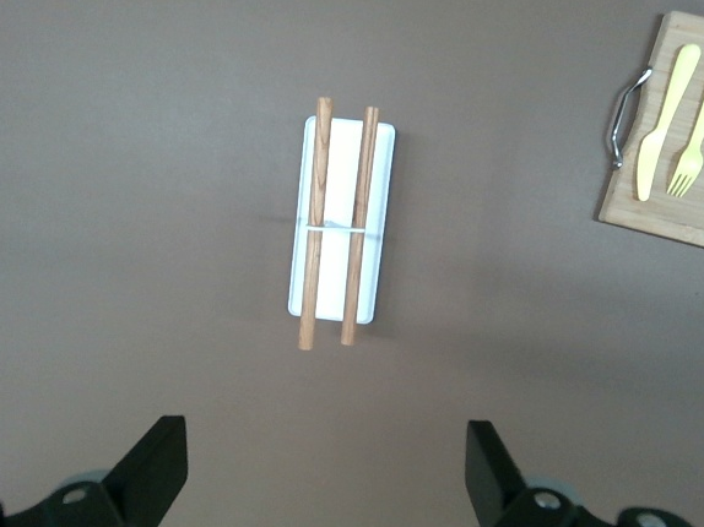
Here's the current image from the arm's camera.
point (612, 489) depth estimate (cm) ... 60.6
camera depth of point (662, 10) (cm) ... 52.8
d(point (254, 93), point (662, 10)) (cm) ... 47.3
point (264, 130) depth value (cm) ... 56.7
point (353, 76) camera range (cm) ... 55.4
